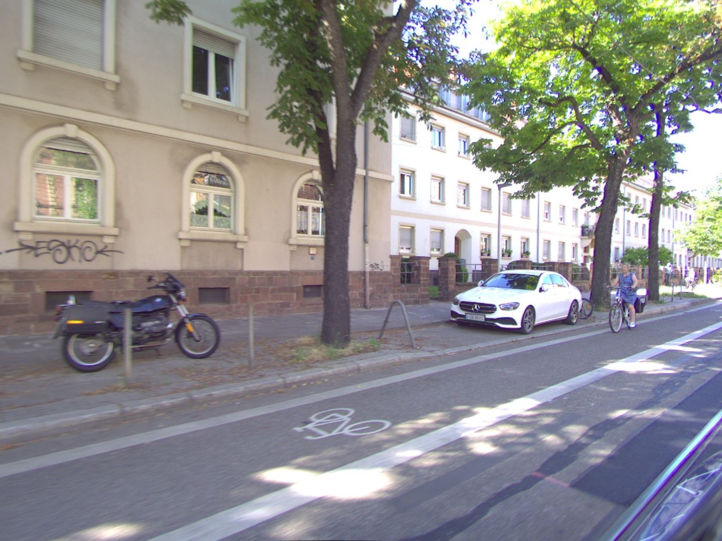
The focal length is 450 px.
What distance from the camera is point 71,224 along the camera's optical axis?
8.43 meters

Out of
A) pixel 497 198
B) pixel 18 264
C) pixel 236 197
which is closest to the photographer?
pixel 18 264

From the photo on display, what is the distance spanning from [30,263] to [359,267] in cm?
840

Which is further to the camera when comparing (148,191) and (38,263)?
(148,191)

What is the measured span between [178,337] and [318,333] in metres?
2.56

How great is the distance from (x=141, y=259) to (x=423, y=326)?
6.64 m

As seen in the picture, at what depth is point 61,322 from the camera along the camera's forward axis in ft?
17.6

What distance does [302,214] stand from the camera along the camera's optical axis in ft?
40.8

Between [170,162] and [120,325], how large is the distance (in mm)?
4940

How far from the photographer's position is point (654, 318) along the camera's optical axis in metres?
14.7

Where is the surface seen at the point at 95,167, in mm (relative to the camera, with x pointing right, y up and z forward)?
(-5410, 2011, 8779)

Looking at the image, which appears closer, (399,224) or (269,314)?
(269,314)

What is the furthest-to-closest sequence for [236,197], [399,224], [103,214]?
[399,224] > [236,197] > [103,214]

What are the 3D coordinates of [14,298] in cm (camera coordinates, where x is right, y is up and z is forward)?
(-620, -48, 763)

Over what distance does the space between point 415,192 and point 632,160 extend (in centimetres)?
1071

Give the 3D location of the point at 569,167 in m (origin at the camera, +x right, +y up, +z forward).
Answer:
(7.43, 3.55, 16.56)

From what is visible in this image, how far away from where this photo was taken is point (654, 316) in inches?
605

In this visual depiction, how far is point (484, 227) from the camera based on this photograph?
2983 cm

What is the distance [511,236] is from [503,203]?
252cm

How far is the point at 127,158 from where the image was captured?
29.5 feet

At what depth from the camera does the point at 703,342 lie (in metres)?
9.69

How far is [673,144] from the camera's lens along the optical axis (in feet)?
51.5
